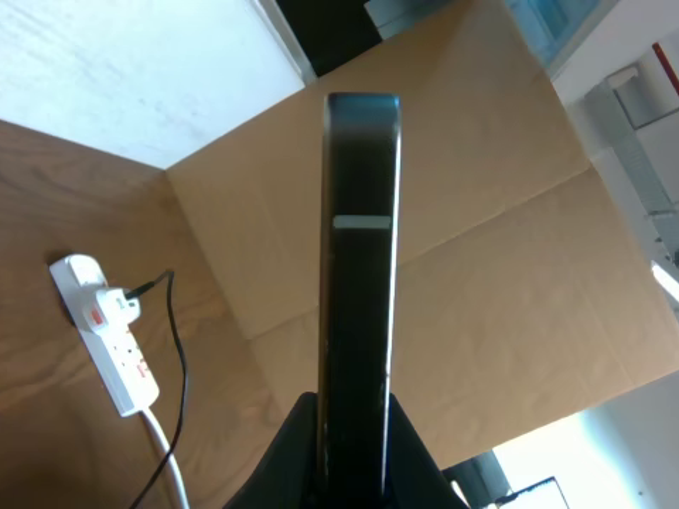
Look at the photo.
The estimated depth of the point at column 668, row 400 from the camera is 337.1 centimetres.
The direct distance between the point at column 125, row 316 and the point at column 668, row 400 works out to 405.3 centimetres.
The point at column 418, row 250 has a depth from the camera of 93.7 centimetres.
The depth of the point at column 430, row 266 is 93.4 centimetres.
